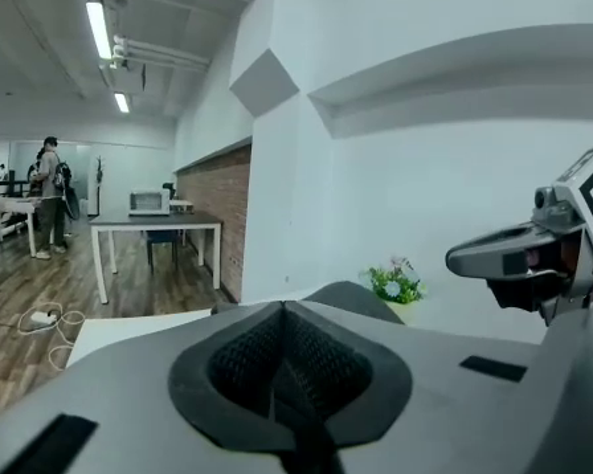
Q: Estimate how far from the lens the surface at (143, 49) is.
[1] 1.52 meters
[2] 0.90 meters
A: 1
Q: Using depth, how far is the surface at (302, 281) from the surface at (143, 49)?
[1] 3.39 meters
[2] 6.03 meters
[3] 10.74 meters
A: 1
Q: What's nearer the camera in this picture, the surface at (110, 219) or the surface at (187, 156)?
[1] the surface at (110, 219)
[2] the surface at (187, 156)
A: 1
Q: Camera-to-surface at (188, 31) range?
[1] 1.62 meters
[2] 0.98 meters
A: 1
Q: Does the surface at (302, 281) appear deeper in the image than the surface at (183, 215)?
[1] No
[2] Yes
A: 1
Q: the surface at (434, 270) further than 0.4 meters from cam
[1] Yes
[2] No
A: 1
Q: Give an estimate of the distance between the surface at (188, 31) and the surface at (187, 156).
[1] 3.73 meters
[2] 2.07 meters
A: 2
